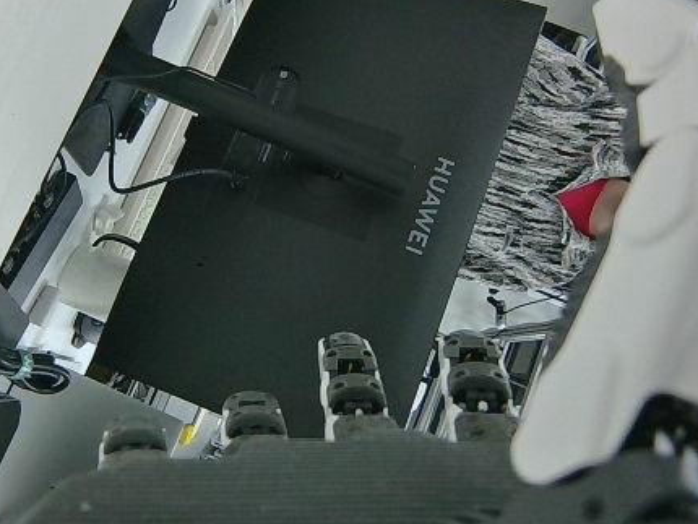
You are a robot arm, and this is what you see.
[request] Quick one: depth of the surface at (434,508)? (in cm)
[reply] 10.7 cm
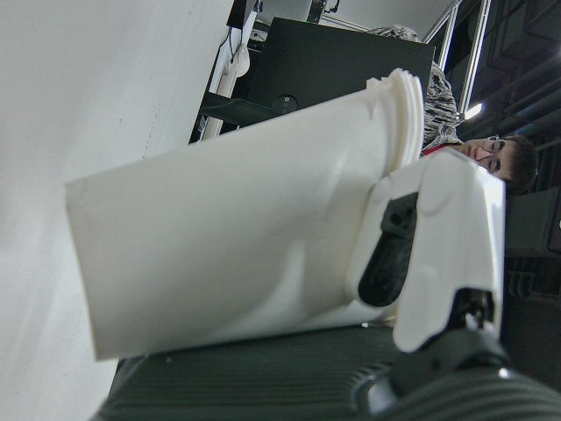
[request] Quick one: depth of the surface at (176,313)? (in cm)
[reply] 14.7 cm
